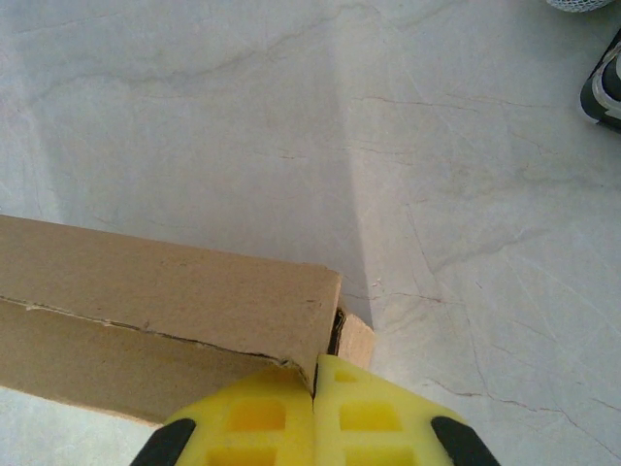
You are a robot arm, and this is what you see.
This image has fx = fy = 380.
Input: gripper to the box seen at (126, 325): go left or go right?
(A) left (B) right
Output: (A)
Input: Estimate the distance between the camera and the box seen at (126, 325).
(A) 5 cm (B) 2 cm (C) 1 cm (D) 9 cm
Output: (D)
